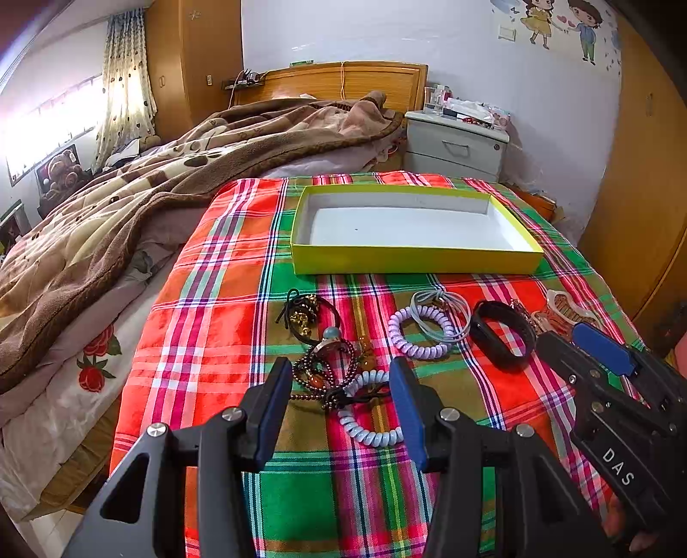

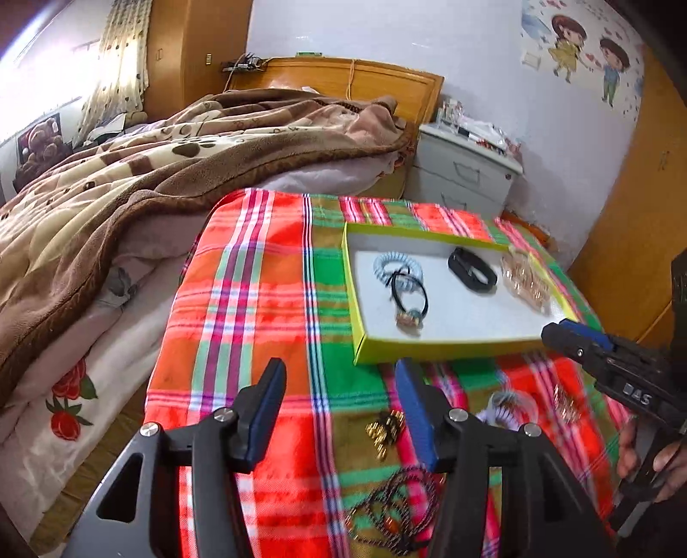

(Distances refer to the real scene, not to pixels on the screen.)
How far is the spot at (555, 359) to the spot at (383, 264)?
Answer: Approx. 9.1 inches.
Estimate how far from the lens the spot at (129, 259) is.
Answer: Approx. 11.7 inches.
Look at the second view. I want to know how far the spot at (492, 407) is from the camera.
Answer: Approx. 6.6 inches.
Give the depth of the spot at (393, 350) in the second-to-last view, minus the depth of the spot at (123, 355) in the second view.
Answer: -3.1 inches.
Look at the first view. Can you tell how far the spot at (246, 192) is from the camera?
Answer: Approx. 15.6 inches.
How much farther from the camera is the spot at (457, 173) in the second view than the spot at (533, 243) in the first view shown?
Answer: 22.3 inches.
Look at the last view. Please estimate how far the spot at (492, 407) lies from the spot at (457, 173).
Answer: Approx. 35.1 inches.
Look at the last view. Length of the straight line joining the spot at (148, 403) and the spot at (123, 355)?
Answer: Approx. 8.4 inches.
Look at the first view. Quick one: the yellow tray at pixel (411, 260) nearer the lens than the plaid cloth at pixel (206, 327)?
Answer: No.
